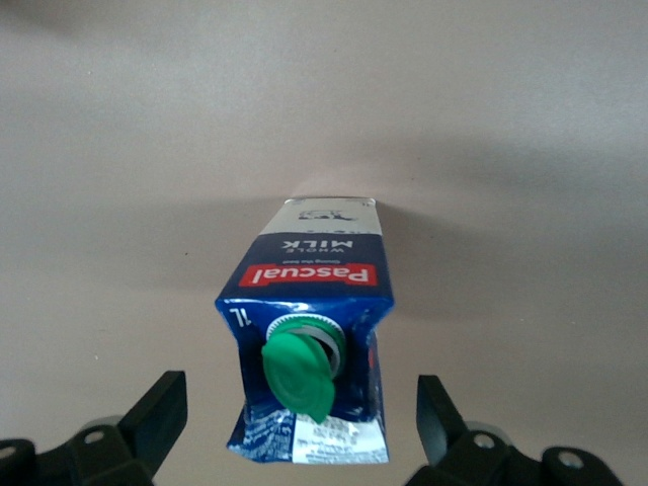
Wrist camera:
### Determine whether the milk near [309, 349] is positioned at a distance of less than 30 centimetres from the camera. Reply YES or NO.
YES

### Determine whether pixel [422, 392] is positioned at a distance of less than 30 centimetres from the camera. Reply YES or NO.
YES

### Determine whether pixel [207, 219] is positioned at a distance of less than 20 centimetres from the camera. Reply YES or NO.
NO

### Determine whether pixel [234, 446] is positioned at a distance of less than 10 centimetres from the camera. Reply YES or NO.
NO

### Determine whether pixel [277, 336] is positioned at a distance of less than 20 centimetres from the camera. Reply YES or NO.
YES

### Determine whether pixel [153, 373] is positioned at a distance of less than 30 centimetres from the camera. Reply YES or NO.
NO

